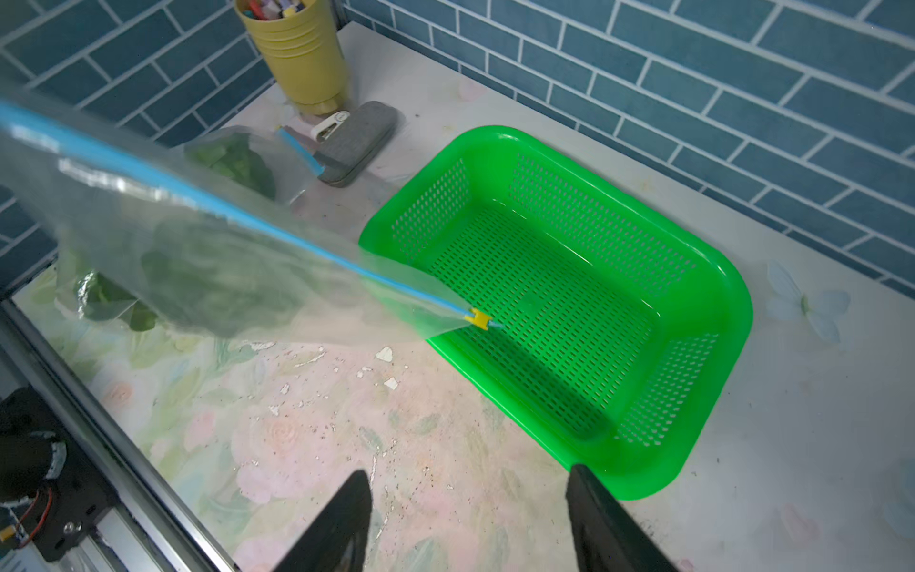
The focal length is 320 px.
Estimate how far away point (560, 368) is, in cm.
40.1
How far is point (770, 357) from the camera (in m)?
0.408
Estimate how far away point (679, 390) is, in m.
0.321
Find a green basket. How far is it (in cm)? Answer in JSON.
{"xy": [617, 301], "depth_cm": 43.0}
